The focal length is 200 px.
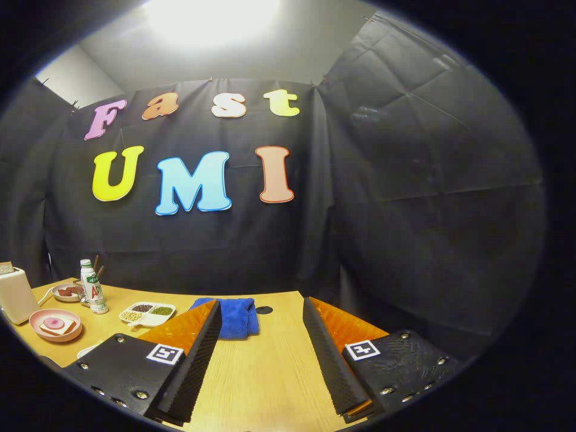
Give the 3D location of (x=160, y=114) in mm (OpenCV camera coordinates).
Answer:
(-532, -526, 612)

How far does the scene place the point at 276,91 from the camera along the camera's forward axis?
29.12 inches

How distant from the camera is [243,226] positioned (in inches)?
26.50

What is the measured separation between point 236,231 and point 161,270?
0.336 meters

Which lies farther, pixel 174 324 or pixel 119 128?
pixel 119 128

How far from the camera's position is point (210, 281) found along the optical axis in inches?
24.79

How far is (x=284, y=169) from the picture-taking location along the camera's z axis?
2.351ft

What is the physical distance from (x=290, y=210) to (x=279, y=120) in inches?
17.09

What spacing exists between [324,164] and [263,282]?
1.833 feet

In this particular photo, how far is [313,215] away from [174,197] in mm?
516

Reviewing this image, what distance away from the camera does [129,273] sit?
0.549 m

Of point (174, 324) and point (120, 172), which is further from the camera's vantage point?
point (120, 172)

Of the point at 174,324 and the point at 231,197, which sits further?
the point at 231,197

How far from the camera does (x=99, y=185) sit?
0.528 meters

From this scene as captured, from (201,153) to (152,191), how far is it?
9.95 inches

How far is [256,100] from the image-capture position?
2.338 ft

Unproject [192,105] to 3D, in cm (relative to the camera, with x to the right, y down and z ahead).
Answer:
(-38.7, -55.3, 64.3)

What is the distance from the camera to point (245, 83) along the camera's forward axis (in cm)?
70.4

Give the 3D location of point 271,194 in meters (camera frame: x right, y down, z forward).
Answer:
(-0.058, -0.091, 0.701)

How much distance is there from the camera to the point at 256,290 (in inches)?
26.41

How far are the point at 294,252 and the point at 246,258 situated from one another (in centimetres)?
17.9
